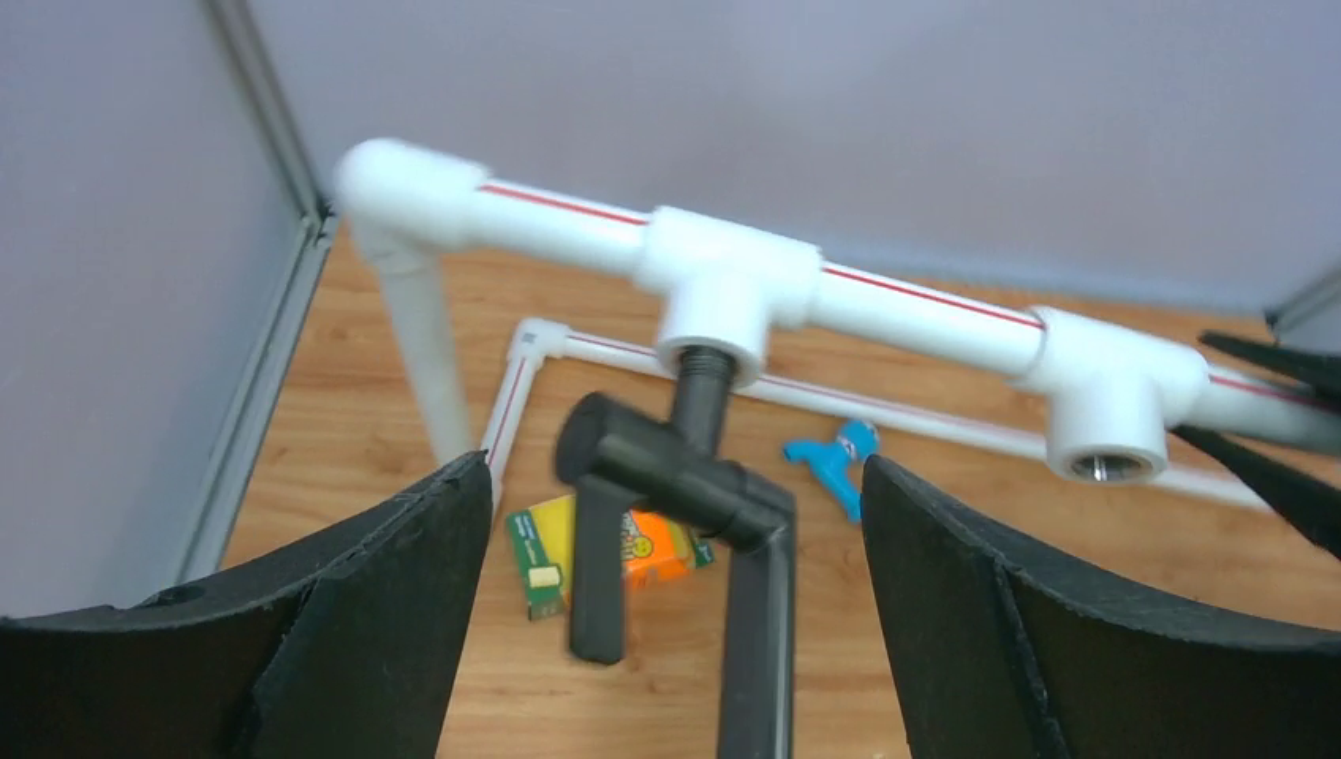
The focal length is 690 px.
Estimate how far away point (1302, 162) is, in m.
0.685
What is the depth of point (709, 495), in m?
0.201
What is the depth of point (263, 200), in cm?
65.0
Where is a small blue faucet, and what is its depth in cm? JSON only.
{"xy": [831, 457], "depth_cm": 63.6}
